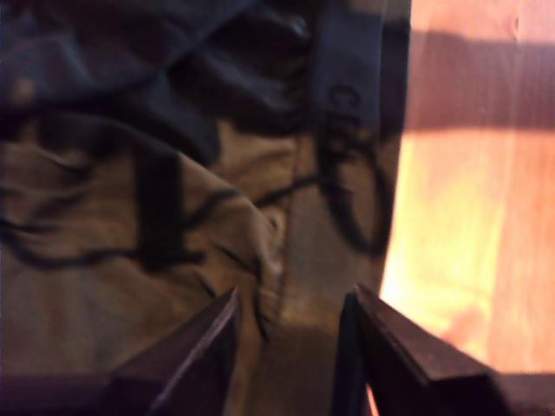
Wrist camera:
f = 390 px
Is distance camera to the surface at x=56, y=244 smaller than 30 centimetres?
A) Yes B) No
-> A
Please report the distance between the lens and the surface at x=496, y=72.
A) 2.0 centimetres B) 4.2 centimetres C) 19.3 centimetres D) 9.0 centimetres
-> C
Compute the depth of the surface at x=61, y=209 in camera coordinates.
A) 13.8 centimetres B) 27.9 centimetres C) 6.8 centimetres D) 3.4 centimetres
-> A
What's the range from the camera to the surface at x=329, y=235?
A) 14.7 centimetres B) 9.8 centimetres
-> A
